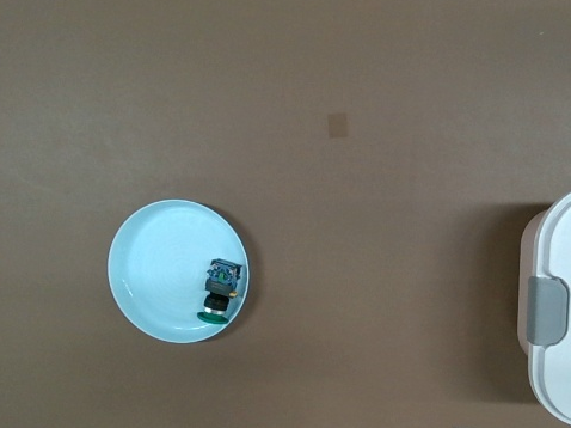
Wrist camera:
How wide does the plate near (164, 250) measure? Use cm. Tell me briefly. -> Edge to edge, the plate near (164, 250) spans 18.3 centimetres.
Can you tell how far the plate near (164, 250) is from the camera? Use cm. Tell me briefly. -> The plate near (164, 250) has a depth from the camera of 60.4 centimetres.
